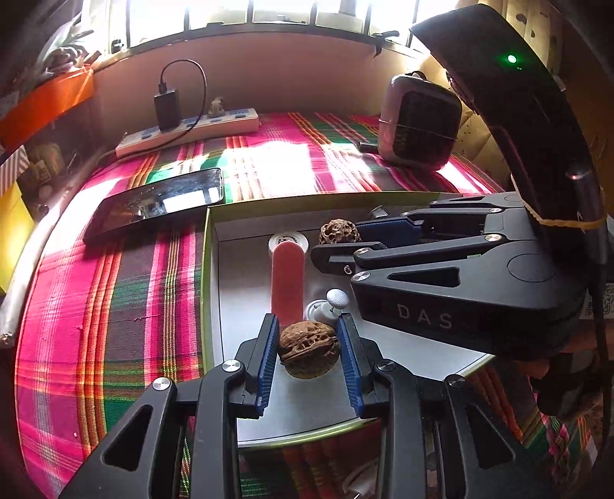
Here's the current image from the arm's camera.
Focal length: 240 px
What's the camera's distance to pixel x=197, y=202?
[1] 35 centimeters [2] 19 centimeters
2
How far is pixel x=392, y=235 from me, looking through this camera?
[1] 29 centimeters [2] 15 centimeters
2
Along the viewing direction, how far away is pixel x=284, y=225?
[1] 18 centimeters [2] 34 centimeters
1
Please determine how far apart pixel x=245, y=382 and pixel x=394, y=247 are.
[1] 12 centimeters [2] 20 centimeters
1
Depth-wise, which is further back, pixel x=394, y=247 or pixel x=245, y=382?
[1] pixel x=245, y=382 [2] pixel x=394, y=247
2
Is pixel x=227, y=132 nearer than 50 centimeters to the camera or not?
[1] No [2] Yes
2
